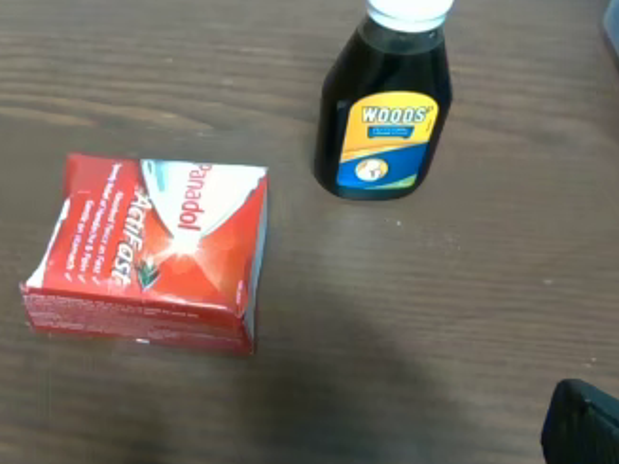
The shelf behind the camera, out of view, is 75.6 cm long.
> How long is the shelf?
The shelf is 75.6 cm long.
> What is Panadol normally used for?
Relieving pain and fever
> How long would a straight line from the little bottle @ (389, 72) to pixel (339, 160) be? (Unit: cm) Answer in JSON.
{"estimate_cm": 4.9}
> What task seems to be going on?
A gripper seems to be getting ready to pick up an item from the wooden surface, though it isn't holding anything in view.
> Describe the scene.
A red and white box lies on a dark wooden surface, to the left of a dark bottle with a white cap and a yellow and blue label. A black object pokes in at the lower right, and part of something else shows at the top right corner.
